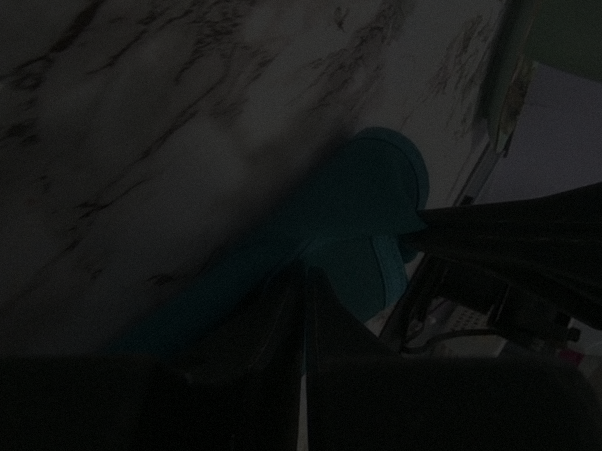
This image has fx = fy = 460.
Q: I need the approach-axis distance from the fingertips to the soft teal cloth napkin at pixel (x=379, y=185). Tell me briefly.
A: I'd say 0.024 m.
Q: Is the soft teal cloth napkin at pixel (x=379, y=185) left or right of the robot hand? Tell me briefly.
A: Right, I think.
